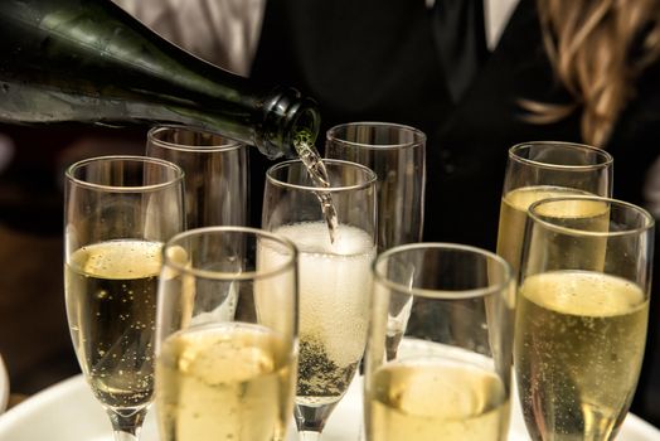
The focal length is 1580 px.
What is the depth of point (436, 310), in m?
0.584
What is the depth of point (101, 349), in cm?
67.2
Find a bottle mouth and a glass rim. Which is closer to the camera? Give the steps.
Bottle mouth: at (287, 122), depth: about 68.9 cm
Glass rim: at (443, 292), depth: about 57.6 cm
Comparison: 57.6 < 68.9
Closer: glass rim
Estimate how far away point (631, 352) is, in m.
0.651
